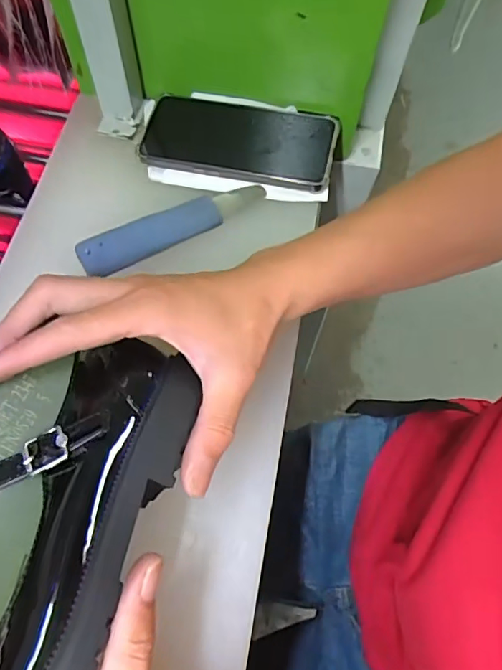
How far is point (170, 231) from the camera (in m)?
0.40
